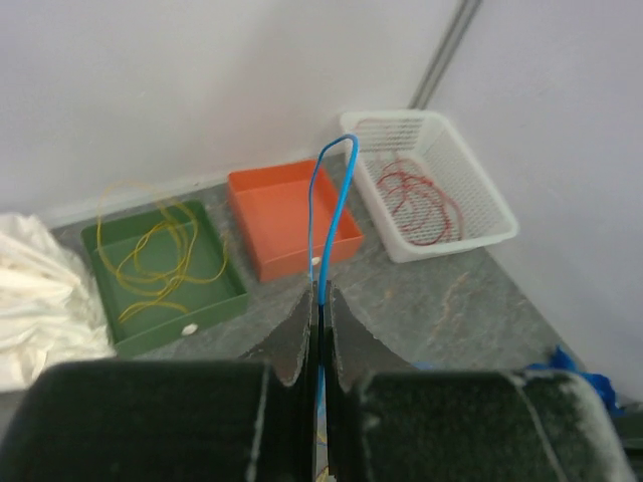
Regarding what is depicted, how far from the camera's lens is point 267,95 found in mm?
671

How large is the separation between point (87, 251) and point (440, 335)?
0.568m

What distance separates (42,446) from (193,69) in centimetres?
61.9

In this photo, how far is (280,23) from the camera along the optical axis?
0.573m

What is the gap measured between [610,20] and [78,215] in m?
0.876

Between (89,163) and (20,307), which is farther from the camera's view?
(89,163)

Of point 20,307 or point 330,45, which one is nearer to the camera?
point 20,307

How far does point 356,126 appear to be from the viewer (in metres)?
0.799

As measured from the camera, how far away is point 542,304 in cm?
77.1

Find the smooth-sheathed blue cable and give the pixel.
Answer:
(334, 222)

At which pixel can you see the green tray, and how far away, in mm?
(222, 283), 630 mm

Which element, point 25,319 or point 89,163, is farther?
point 89,163

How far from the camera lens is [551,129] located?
2.257ft

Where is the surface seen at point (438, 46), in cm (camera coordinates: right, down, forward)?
(22.4, -39.5, 78.8)

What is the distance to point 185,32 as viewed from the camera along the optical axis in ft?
1.687

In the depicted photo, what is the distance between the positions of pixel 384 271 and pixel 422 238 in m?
0.120

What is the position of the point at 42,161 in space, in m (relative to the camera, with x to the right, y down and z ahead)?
(-0.407, -0.116, 0.556)

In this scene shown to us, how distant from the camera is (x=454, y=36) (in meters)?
0.764

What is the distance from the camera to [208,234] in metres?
0.668
